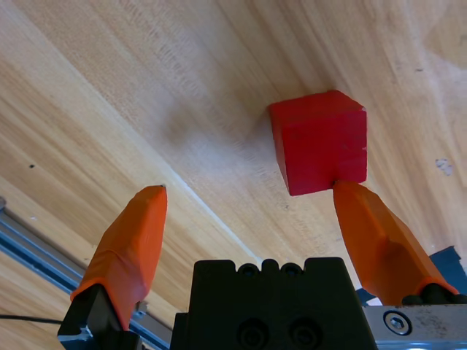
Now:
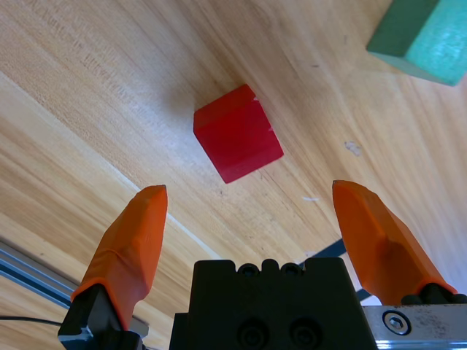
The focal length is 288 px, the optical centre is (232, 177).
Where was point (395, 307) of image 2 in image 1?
on the gripper
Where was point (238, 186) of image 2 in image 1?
[307, 201]
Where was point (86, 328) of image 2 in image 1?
on the gripper
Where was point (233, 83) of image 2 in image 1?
[321, 85]
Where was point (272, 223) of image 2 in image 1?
[337, 243]
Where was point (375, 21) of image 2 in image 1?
out of view
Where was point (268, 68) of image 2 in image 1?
[364, 71]
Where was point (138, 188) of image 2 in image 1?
[197, 196]
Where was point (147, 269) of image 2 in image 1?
on the gripper
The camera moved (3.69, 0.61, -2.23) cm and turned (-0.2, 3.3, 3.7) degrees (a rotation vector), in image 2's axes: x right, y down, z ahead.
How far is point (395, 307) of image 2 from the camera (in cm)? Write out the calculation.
Same point in image 1: it moves with the camera, so can't triangulate
Depth by eye ≈ 7.1 cm
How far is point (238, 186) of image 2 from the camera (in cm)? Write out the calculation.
Same point in image 1: (307, 201)
Lens distortion: small
With the camera's turn undone = (307, 201) rotated by (0.2, -3.3, -3.7) degrees = (291, 195)
Parallax in x = 291 − 238 = 53 px
Pixels from centre = 291 − 232 = 59 px
Depth = (focal length × move right − pixels from centre × move ahead) ÷ parallax = (288 × 3.69 − 59 × (-2.23)) ÷ 53 = (1062.72 − (-131.57)) ÷ 53 = 1194.29 ÷ 53 = 22.5 cm
